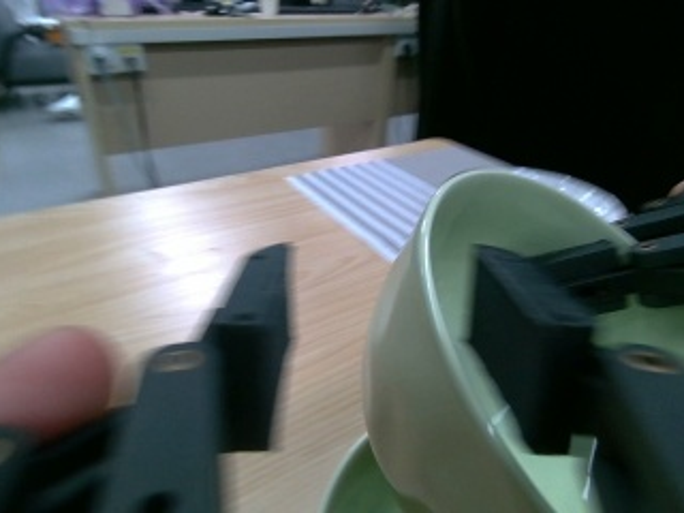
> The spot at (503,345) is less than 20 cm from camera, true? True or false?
True.
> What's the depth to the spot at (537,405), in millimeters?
About 75 mm from the camera.
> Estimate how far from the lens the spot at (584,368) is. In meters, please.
Depth: 0.072 m.
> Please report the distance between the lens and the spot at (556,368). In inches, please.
2.8 in from the camera.
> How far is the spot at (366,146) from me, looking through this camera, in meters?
The spot at (366,146) sits about 2.219 m away.
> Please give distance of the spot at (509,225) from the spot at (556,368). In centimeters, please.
Roughly 9.9 cm in a straight line.
